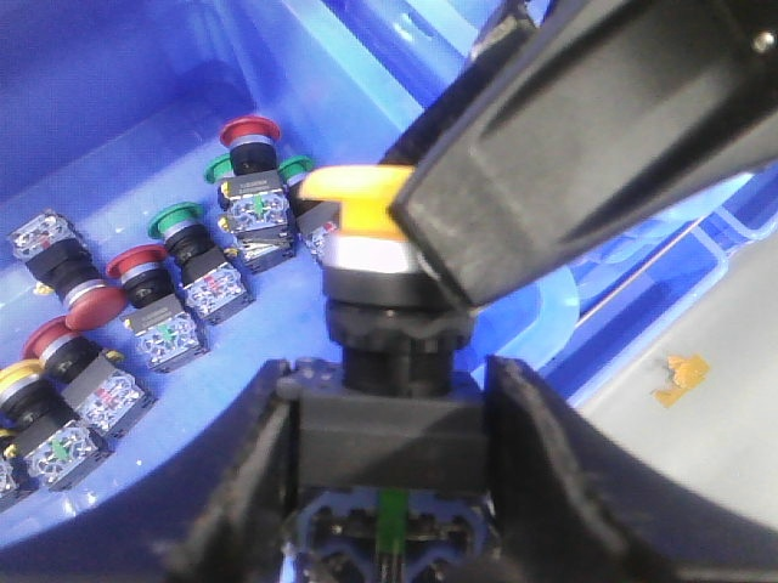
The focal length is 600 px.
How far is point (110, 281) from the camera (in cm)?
39.4
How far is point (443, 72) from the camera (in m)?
0.31
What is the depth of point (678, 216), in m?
0.26
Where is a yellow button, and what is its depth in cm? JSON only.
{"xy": [362, 188], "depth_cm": 10.6}
